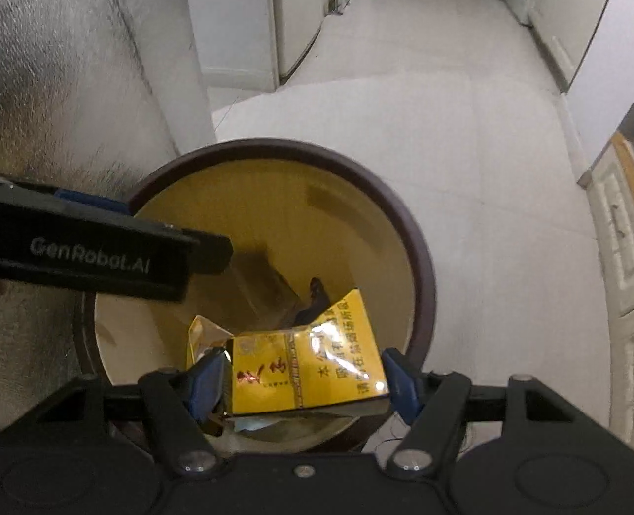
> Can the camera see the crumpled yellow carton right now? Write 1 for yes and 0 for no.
1
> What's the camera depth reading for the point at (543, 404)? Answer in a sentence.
Its depth is about 7.3 cm.
